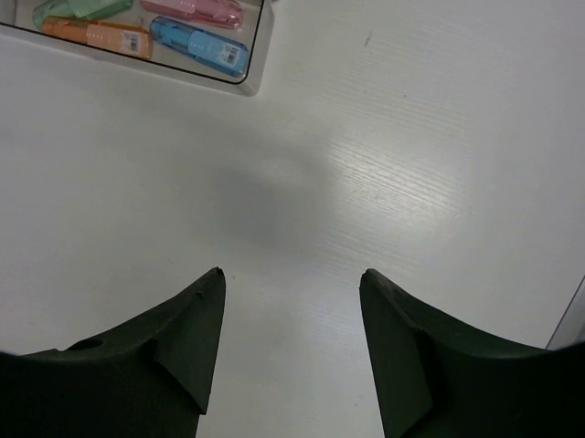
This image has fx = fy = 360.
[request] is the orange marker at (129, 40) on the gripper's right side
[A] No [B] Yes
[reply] [A]
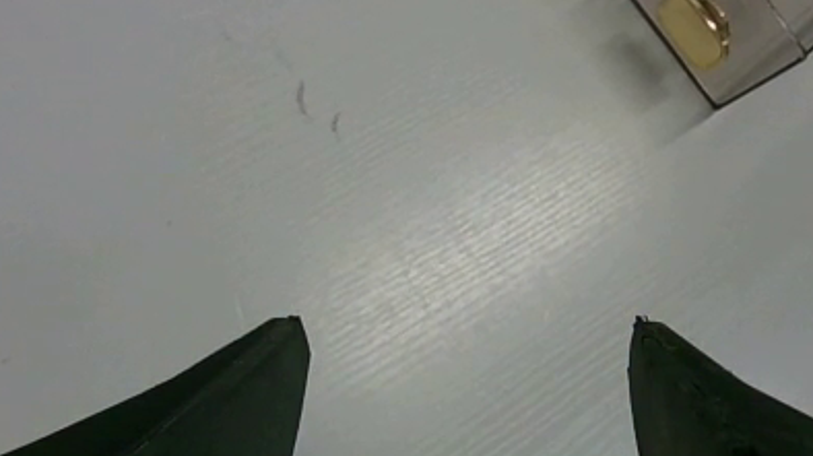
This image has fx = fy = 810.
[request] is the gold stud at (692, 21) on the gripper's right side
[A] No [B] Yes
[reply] [B]
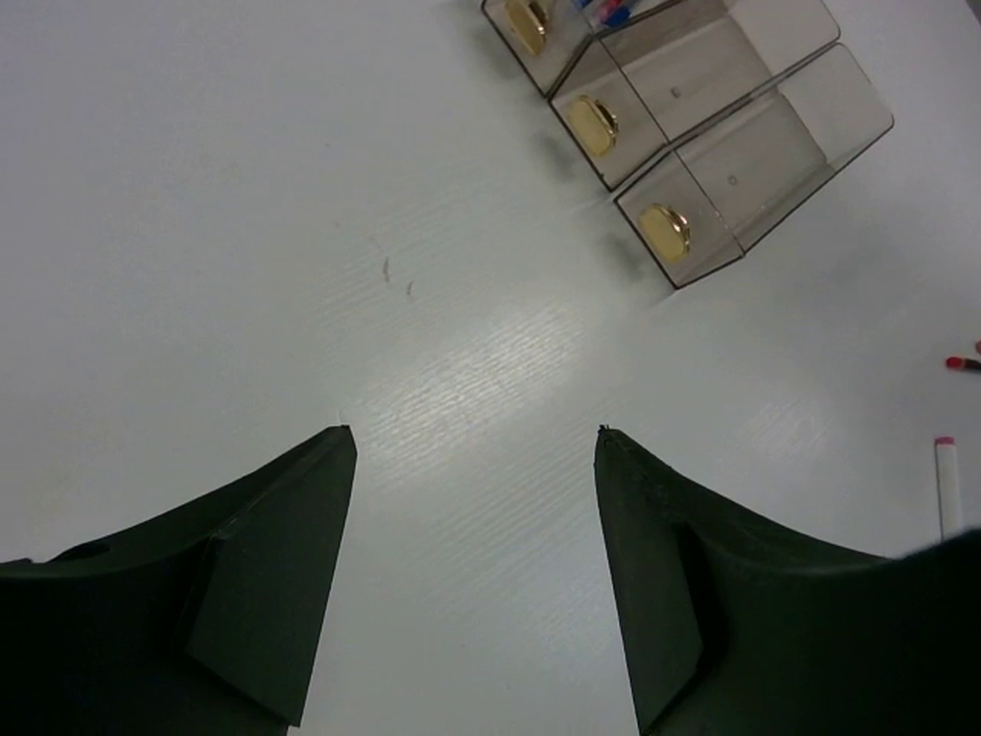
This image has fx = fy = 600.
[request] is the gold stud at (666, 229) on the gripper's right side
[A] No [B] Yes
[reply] [B]
